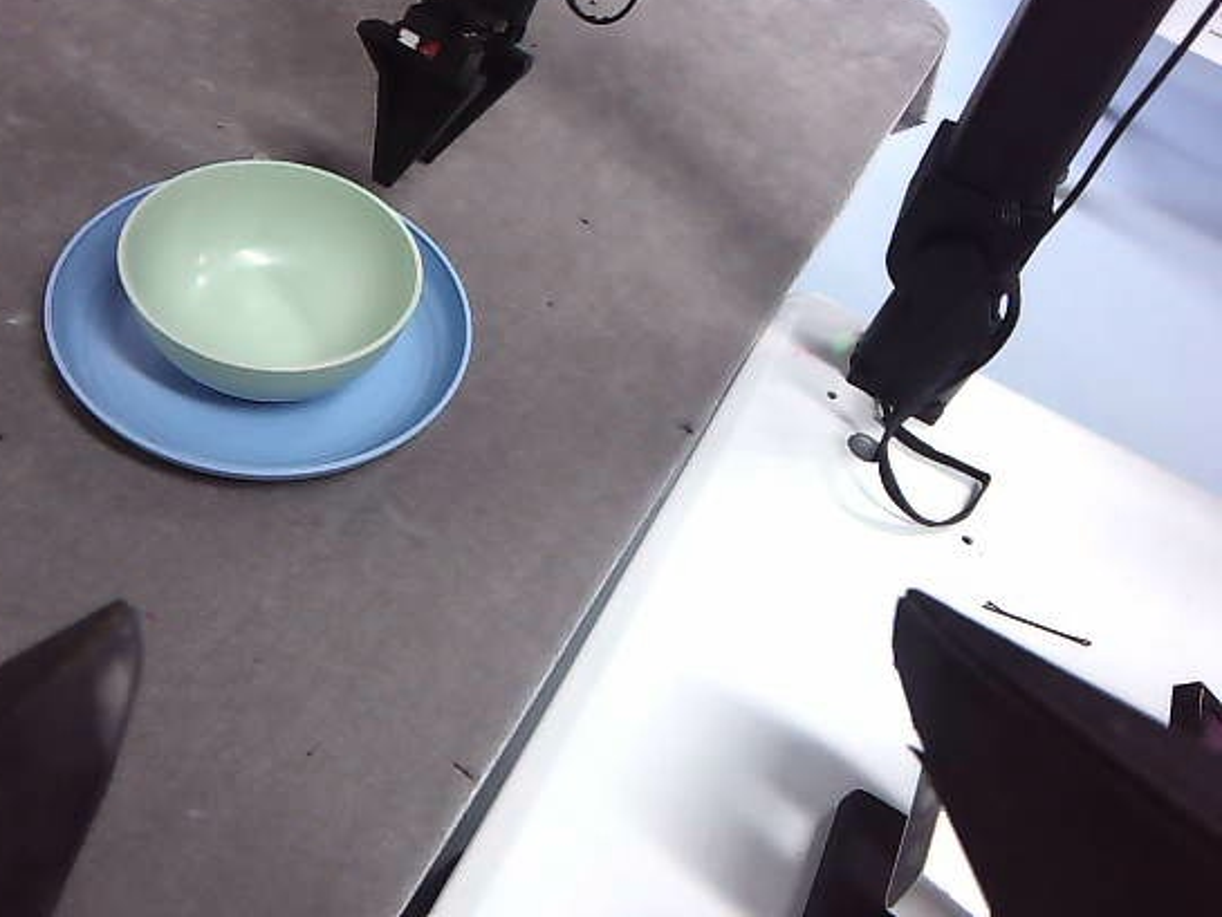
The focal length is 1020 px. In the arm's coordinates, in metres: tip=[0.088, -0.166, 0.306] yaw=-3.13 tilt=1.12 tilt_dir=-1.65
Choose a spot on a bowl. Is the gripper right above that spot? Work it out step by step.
Bowl: at (270, 267)
Going straight down, the gripper lands: below the image
Error right in the image ≈ -0.086 m
Error up in the image ≈ 0.343 m
Image right, in the arm's axes = (cos(yaw), sin(yaw)) = (cos(-3.13), sin(-3.13)) = (-1.000, -0.012)
Image up, in the arm's axes = (-sin(yaw), cos(yaw)) = (0.012, -1.000)
Move = error right × image right + error up × image up = -0.086 × (-1.000, -0.012) + 0.343 × (0.012, -1.000) = (0.090, -0.342) m
New position = tip + move = (0.088, -0.166) + (0.090, -0.342) = (0.178, -0.508) m
Distance to move = √(0.090² + (-0.342)²) = 0.354 m
Lined up (within 0.02 m)? 0.354 ≥ 0.02, so no
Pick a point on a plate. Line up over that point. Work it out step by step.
Plate: at (124, 402)
Going straight down, the gripper lands: below the image
Error right in the image ≈ -0.137 m
Error up in the image ≈ 0.251 m
Image right, in the arm's axes = (cos(yaw), sin(yaw)) = (cos(-3.13), sin(-3.13)) = (-1.000, -0.012)
Image up, in the arm's axes = (-sin(yaw), cos(yaw)) = (0.012, -1.000)
Move = error right × image right + error up × image up = -0.137 × (-1.000, -0.012) + 0.251 × (0.012, -1.000) = (0.140, -0.249) m
New position = tip + move = (0.088, -0.166) + (0.140, -0.249) = (0.228, -0.415) m
Distance to move = √(0.140² + (-0.249)²) = 0.286 m
Lined up already (within 0.02 m)? 0.286 ≥ 0.02, so no
